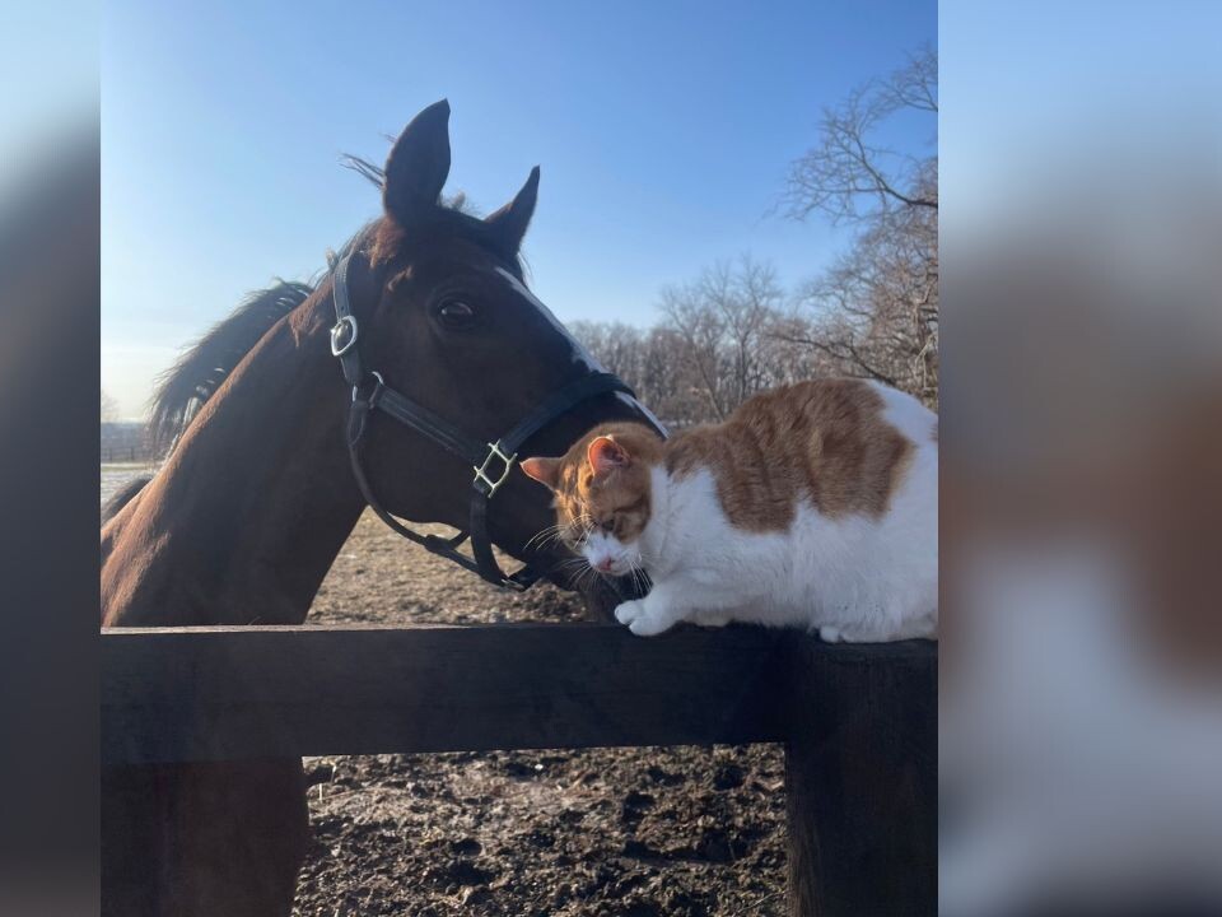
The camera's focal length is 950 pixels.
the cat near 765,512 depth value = 100.4 centimeters
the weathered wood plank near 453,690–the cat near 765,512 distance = 40.1 centimeters
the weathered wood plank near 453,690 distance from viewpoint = 80.3 centimeters
